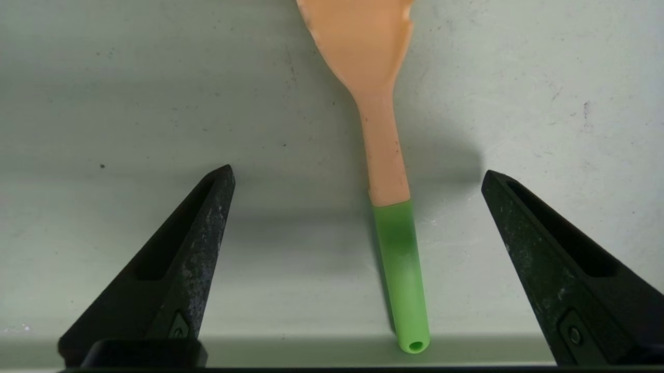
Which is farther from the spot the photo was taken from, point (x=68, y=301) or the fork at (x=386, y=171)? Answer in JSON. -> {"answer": "point (x=68, y=301)"}
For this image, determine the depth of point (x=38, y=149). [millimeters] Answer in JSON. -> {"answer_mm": 118}
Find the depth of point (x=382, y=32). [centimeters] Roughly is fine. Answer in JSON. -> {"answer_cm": 10}
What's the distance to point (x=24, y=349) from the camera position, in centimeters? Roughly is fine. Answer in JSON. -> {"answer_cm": 14}
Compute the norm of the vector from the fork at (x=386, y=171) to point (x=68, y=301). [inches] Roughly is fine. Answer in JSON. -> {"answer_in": 6}
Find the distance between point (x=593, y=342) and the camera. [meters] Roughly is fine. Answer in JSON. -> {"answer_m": 0.07}
